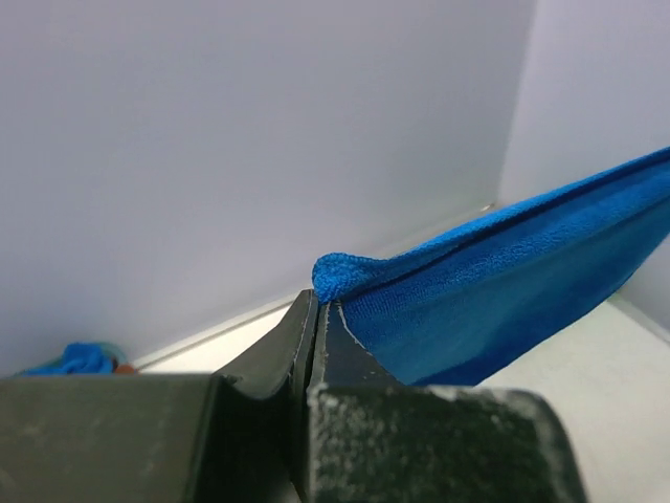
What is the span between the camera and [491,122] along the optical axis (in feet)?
2.94

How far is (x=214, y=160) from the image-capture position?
659mm

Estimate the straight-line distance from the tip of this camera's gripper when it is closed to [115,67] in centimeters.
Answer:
52.9

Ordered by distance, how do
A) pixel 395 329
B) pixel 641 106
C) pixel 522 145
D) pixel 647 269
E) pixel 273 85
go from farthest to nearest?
1. pixel 522 145
2. pixel 647 269
3. pixel 641 106
4. pixel 273 85
5. pixel 395 329

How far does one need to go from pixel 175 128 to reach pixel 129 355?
0.49 meters

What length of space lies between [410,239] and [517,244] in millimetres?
842

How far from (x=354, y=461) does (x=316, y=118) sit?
28.03 inches

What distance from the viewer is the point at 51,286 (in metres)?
0.67

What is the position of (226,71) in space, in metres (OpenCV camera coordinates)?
(-0.152, -0.263, 0.585)

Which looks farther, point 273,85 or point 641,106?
point 641,106

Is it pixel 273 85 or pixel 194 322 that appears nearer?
pixel 273 85

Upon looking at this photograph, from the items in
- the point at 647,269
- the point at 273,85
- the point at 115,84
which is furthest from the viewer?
the point at 647,269

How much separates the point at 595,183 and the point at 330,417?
9.05 inches

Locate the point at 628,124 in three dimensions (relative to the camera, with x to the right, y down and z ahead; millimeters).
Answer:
(516, -230, 710)

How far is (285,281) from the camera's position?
90.4cm

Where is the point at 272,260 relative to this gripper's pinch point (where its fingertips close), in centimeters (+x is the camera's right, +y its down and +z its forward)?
(-11.9, -0.9, 69.9)

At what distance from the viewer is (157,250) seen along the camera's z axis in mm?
713

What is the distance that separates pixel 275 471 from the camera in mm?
63

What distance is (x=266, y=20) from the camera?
22.31 inches

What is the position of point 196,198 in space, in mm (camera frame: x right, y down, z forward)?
(-228, -96, 685)

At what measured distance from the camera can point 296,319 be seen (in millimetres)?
114

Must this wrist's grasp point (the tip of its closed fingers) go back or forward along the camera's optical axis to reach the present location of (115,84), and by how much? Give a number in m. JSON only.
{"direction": "forward", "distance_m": 0.383}

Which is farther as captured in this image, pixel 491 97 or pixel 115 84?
pixel 491 97

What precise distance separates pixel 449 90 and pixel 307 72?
30.6 centimetres

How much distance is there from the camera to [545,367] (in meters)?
0.74

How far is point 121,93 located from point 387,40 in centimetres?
41.4

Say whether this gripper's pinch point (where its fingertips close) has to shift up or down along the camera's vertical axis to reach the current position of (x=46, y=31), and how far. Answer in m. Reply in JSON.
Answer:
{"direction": "up", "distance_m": 0.276}
